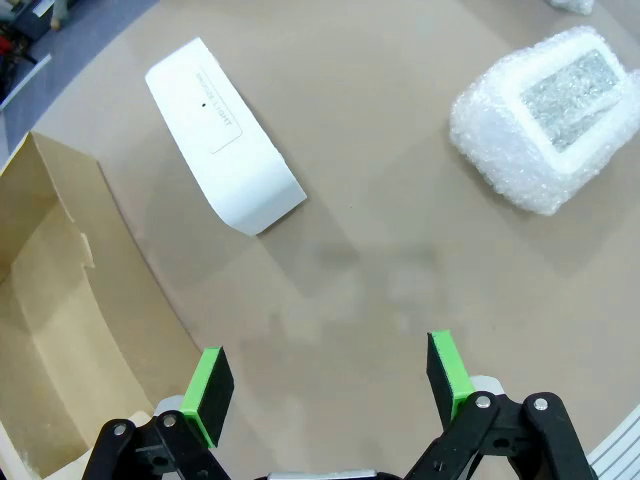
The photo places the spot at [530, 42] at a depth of 9.5 in.
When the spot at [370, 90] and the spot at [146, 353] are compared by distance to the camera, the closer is the spot at [146, 353].
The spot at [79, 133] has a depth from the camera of 12.0 in.
